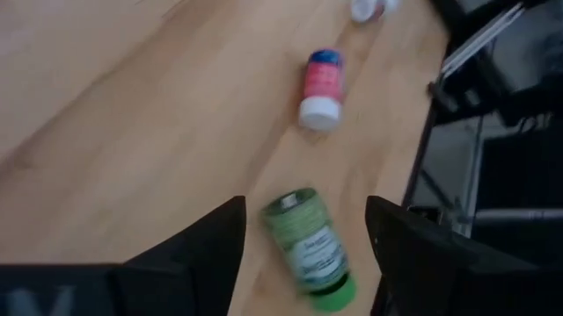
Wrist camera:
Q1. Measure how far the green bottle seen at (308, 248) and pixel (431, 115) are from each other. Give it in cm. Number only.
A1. 36

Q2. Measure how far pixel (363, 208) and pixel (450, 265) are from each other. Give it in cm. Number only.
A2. 28

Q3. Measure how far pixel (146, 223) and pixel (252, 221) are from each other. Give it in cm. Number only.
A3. 8

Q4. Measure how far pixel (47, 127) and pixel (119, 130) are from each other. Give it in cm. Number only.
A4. 4

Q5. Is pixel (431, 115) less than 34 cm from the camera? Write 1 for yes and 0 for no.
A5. 0

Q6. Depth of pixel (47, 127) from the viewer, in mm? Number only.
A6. 173

